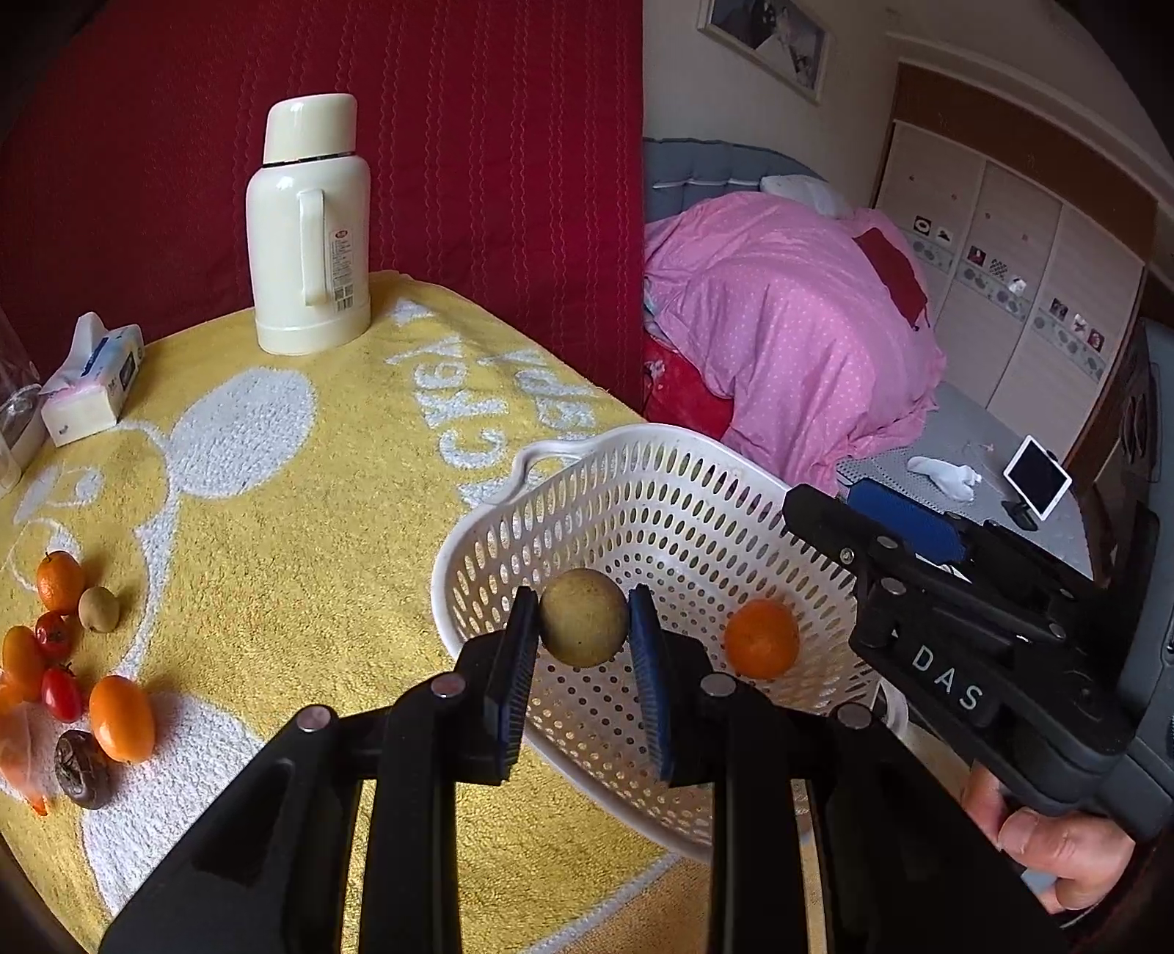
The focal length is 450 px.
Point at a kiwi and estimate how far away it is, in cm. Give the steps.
Pixel: (585, 607)
Endpoints: (583, 568), (583, 666)
Size in the image = 666 - 568 = 98 px
Real size ≈ 2.7 cm
Distance from the camera = focal length · real size / size in the image = 450 · 2.7 / 98 = 12.4 cm
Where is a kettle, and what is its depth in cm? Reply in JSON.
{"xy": [307, 203], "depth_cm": 24.8}
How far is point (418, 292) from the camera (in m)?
0.472
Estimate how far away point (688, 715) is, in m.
0.075
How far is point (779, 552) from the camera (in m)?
0.213
